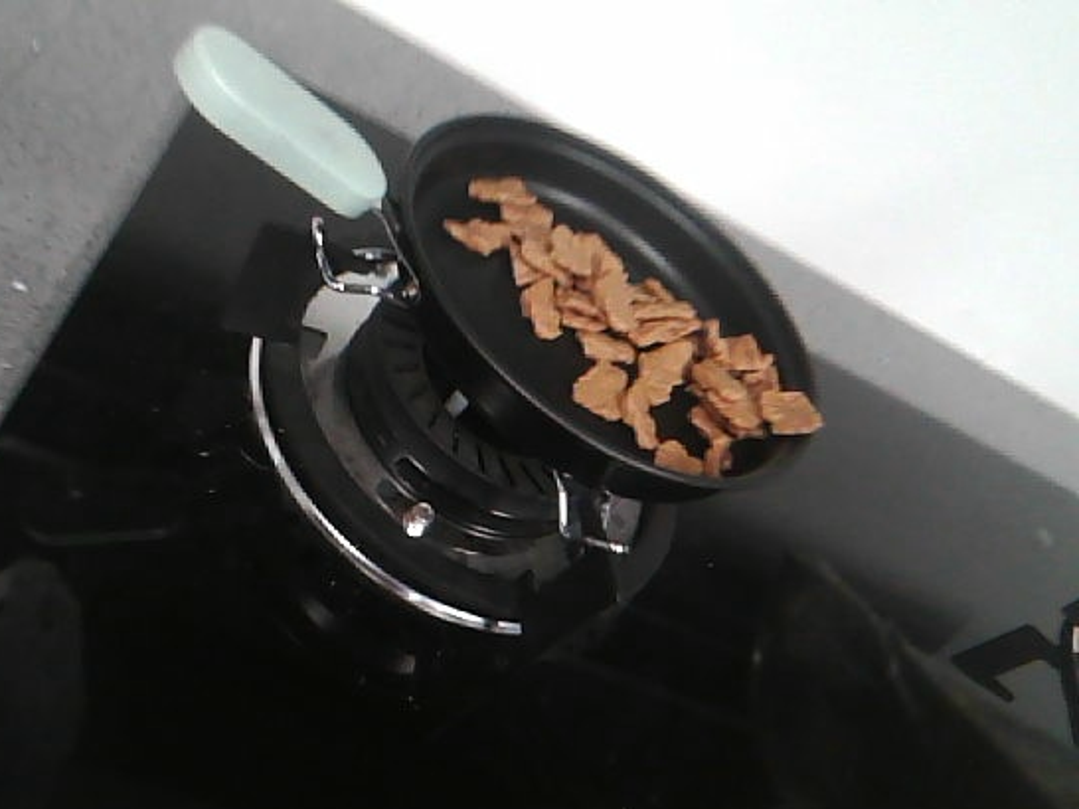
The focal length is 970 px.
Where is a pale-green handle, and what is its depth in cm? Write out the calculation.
Pixel: (255, 103)
Opposite edges: (181, 47), (382, 198)
Size in pixels = sqrt((382 - 181)**2 + (198 - 47)**2) = 251 px
Physical size ~ 6.2 cm
Depth = focal length * physical size / size in pixels = 970 * 6.2 / 251 = 24.0 cm
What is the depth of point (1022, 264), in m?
0.621
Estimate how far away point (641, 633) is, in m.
0.360
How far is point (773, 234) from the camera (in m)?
0.622
